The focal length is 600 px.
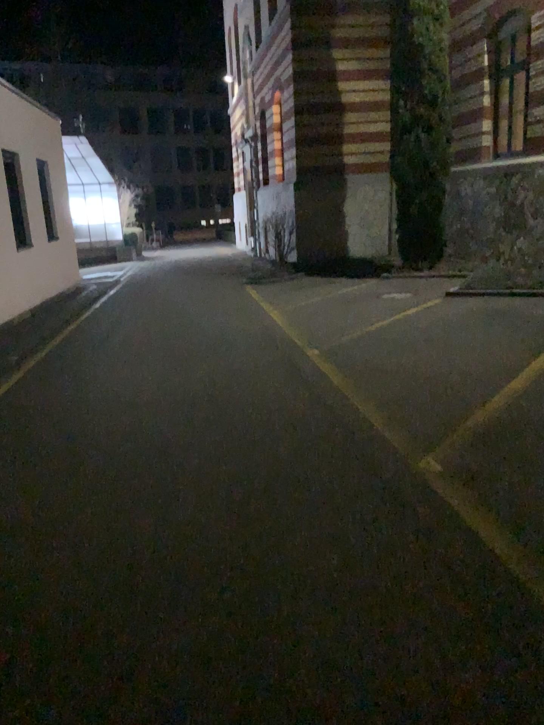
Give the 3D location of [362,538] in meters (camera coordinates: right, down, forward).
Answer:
(0.44, 0.88, 2.88)

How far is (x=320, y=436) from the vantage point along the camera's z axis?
428cm

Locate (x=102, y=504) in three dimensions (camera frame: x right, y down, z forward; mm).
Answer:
(-974, 864, 3477)

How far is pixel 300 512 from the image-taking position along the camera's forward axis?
318 cm

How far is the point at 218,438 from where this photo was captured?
4379 mm

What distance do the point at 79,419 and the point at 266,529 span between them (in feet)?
8.11

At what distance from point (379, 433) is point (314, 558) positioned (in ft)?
5.38

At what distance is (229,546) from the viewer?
2.91 m

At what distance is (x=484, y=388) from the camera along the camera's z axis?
4.90 meters

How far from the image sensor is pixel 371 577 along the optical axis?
2.56 metres

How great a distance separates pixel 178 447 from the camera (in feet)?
14.0

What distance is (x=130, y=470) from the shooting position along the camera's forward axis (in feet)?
12.9

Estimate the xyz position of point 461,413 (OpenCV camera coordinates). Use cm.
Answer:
(141, 43, 444)

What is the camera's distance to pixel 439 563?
2613 mm
